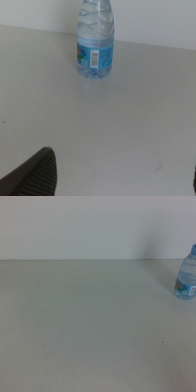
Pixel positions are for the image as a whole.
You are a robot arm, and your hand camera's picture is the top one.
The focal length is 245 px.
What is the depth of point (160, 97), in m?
0.426
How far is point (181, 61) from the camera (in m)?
0.556
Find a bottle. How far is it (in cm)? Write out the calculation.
Position in the image: (95, 46)
Edges: (77, 39), (113, 39)
Span in the image = 113 - 77 = 36 px
True span ~ 6.3 cm
Distance = focal length * true span / span in the image = 245 * 6.3 / 36 = 42.9 cm
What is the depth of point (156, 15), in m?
0.569
